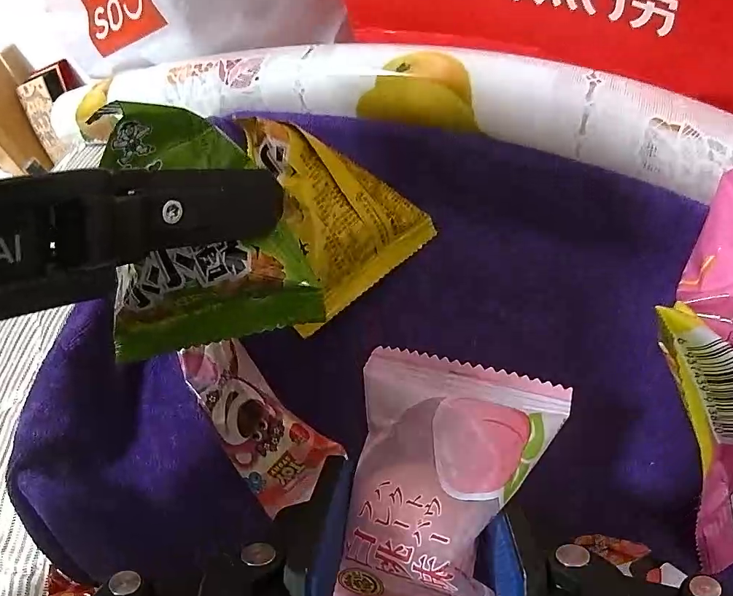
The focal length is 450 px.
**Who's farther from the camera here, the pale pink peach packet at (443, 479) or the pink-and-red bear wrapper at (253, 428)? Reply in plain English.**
Between the pale pink peach packet at (443, 479) and the pink-and-red bear wrapper at (253, 428), the more distant from the lens is the pink-and-red bear wrapper.

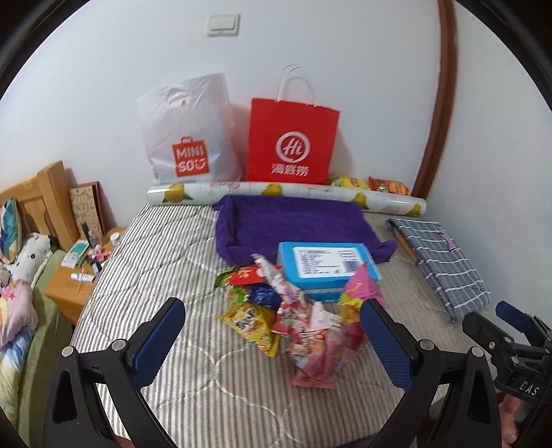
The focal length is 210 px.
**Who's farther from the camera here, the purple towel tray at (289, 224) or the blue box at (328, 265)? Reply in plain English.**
Between the purple towel tray at (289, 224) and the blue box at (328, 265), the more distant from the lens is the purple towel tray.

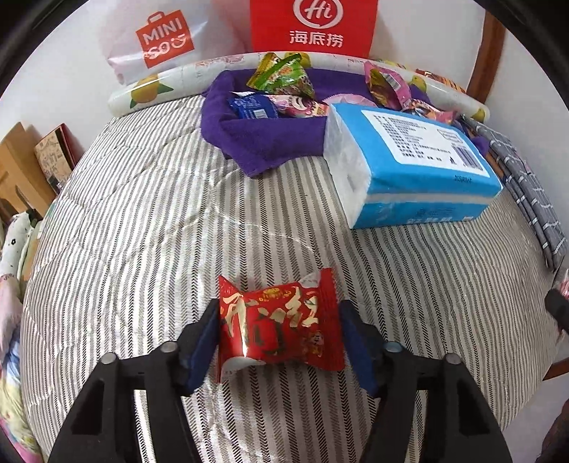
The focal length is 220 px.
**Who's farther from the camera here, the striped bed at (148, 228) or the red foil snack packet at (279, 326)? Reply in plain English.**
Between the striped bed at (148, 228) and the red foil snack packet at (279, 326), the more distant from the lens is the striped bed.

